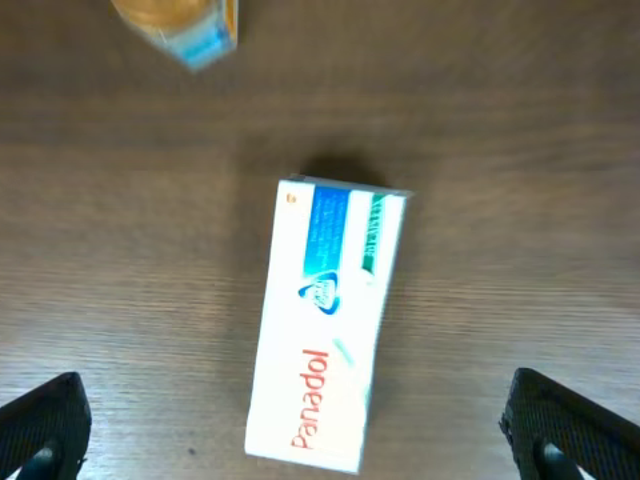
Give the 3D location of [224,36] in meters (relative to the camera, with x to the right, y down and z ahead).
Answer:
(-0.039, -0.084, 0.176)

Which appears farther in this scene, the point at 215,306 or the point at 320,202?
the point at 215,306

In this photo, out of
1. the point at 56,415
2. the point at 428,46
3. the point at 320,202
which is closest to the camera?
the point at 56,415

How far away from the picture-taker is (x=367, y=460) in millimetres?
217

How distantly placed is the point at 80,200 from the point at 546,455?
0.671ft

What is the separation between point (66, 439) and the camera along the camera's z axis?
84 millimetres

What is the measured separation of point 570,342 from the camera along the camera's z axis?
0.209 metres

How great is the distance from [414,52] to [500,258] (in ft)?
0.330

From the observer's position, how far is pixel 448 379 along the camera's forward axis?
0.211 m

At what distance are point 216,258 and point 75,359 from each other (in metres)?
0.090

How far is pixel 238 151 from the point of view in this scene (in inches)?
7.77

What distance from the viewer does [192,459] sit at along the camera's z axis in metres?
0.217

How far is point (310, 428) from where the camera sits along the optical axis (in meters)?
0.183

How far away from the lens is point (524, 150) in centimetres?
19.7

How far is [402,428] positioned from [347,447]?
0.042 m

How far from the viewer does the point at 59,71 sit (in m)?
0.193

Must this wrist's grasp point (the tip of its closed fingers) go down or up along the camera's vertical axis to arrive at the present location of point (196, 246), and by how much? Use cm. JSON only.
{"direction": "up", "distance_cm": 3.1}

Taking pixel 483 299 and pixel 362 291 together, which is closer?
pixel 362 291

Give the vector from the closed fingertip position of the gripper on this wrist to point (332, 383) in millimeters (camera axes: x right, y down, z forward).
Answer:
(10, 25, 84)

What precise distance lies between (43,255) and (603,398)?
28.0cm

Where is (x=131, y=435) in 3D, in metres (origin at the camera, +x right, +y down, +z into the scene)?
(-0.097, 0.100, 0.216)

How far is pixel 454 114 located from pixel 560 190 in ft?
0.195

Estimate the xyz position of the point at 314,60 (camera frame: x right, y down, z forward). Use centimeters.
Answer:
(-0.3, -8.0, 19.2)

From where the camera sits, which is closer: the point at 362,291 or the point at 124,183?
the point at 362,291

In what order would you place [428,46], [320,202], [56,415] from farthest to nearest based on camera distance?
[428,46]
[320,202]
[56,415]

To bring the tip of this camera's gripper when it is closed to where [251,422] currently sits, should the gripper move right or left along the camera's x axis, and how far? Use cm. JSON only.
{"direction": "left", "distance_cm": 2.4}

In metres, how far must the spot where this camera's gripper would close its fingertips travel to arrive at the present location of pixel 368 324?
0.085
